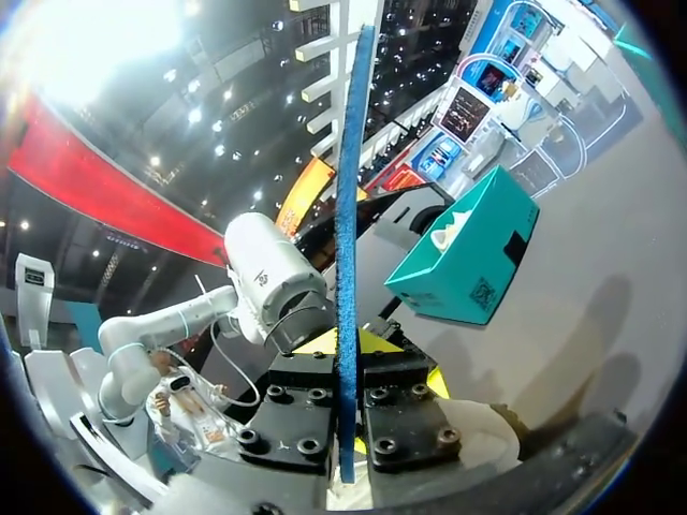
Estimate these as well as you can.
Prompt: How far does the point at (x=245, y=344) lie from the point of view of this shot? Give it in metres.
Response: 2.43m

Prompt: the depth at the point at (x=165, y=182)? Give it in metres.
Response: 4.03m

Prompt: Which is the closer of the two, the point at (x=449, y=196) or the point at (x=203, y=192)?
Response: the point at (x=449, y=196)

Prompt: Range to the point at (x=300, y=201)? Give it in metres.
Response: 6.45m

